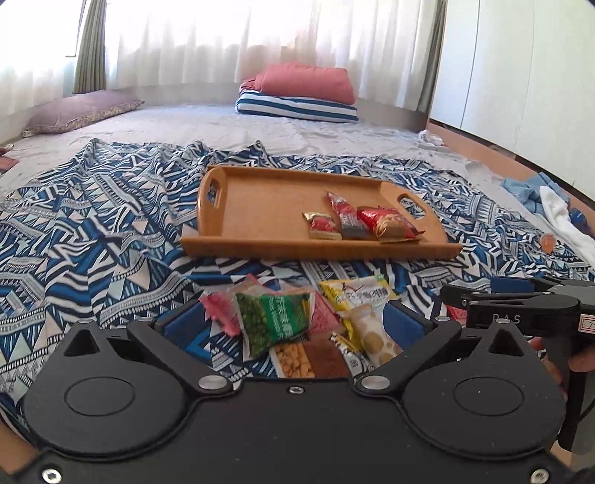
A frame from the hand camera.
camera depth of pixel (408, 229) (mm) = 345
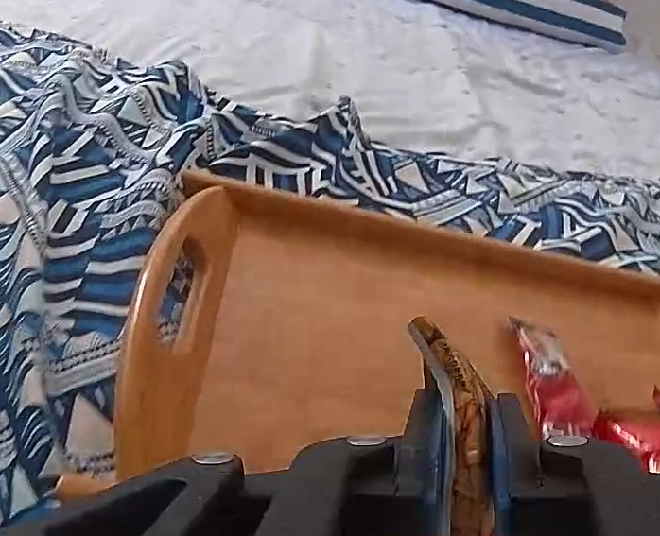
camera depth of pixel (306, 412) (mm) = 317
